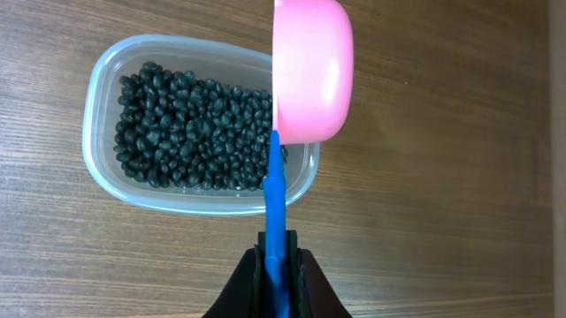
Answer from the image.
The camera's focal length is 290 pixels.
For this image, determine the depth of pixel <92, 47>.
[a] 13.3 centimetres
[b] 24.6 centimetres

[b] 24.6 centimetres

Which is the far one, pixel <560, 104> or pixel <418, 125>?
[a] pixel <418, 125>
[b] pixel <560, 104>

[b] pixel <560, 104>

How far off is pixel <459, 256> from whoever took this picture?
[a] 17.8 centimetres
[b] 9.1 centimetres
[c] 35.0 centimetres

[c] 35.0 centimetres

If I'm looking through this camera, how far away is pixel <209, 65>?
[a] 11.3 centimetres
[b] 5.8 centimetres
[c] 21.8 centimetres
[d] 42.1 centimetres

[c] 21.8 centimetres

